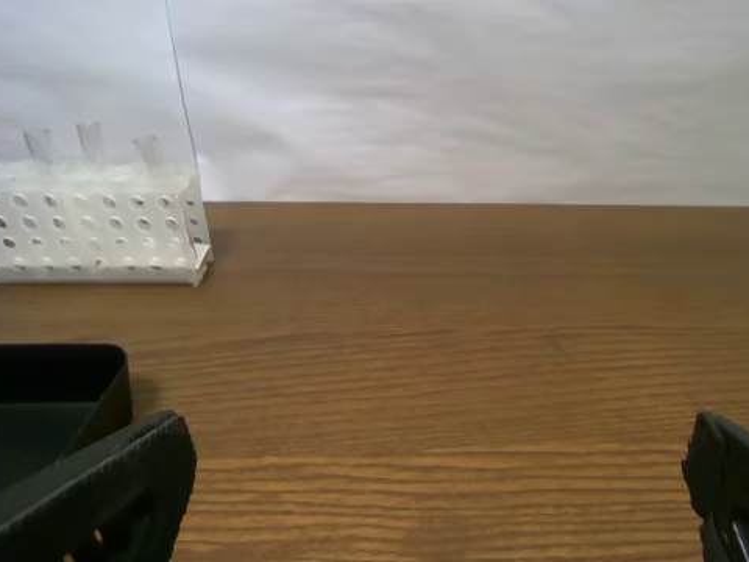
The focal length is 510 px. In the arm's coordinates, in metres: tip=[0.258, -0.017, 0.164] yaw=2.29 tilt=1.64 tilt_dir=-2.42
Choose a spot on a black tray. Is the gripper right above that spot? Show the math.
Black tray: at (36, 398)
Going straight down, the gripper lands: below the image
Error right in the image ≈ -0.260 m
Error up in the image ≈ 0.154 m
Image right, in the arm's axes = (cos(yaw), sin(yaw)) = (cos(2.29), sin(2.29)) = (-0.659, 0.752)
Image up, in the arm's axes = (-sin(yaw), cos(yaw)) = (-0.752, -0.659)
Move = error right × image right + error up × image up = -0.260 × (-0.659, 0.752) + 0.154 × (-0.752, -0.659) = (0.056, -0.297) m
Goal = tip + move = (0.258, -0.017) + (0.056, -0.297) = (0.314, -0.314) m
Distance to move = √(0.056² + (-0.297)²) = 0.302 m
Lined up (within 0.02 m)? 0.302 ≥ 0.02, so no
